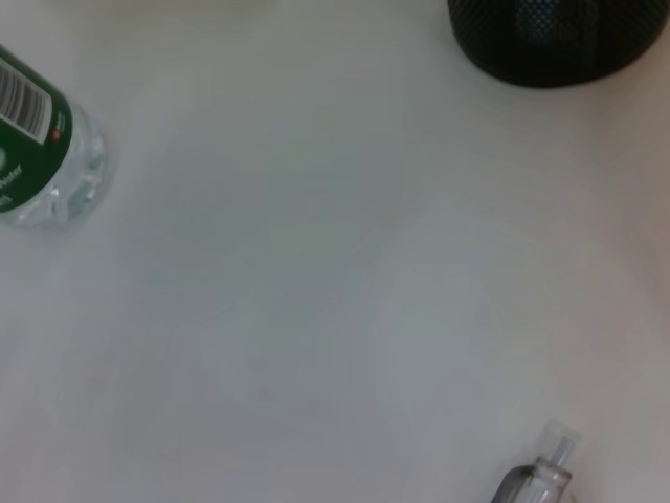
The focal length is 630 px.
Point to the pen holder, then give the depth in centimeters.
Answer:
[554,41], 20.7 centimeters

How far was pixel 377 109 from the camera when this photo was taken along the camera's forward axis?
24.7 centimetres

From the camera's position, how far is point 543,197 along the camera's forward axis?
217 mm

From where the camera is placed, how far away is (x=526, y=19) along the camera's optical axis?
0.656ft

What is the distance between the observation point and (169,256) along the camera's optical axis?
253 mm

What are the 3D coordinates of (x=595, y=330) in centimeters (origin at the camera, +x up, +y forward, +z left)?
(-2.4, 19.9, -7.9)

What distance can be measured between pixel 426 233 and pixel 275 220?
59 millimetres

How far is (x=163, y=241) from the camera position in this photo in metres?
0.256

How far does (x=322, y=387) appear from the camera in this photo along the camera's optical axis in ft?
0.716

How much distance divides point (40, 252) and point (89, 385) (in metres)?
0.066

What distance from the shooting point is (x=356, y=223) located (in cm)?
23.4

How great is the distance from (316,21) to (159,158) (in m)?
0.088

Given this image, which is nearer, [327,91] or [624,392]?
[624,392]

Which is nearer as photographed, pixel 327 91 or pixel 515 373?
pixel 515 373

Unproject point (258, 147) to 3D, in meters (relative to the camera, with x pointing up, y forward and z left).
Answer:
(0.043, 0.258, 0.034)

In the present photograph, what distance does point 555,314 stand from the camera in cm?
20.4

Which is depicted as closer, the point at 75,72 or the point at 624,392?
the point at 624,392

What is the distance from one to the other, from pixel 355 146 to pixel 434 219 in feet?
0.147
